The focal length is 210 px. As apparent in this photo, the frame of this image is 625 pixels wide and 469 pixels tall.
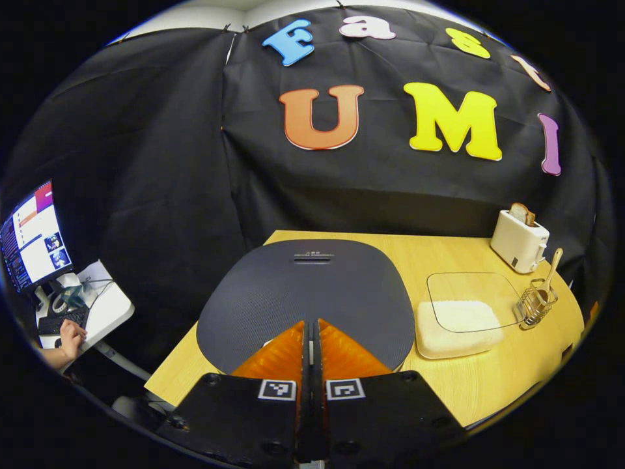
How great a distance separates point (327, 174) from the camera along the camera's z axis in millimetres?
699

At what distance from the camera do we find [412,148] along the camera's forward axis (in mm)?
567

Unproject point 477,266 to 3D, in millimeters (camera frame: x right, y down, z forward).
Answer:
(484, 103, 463)

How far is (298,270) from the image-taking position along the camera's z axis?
22.2cm

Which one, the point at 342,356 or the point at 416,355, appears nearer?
the point at 342,356

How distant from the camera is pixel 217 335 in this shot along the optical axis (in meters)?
0.137

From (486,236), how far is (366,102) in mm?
712

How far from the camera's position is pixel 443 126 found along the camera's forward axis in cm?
48.0

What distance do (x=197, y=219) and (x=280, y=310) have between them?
74.7 centimetres

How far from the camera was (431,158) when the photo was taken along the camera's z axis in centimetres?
55.2

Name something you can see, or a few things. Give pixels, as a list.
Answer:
- screen (32, 238)

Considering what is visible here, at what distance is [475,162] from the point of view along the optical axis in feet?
1.580

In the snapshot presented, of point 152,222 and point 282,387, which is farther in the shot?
point 152,222

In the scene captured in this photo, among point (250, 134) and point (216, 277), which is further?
point (216, 277)

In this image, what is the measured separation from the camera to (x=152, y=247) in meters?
0.639

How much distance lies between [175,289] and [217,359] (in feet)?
2.743

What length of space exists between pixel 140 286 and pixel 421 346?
0.962 m

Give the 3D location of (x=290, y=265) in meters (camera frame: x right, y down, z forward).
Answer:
(-0.025, 0.040, 0.232)
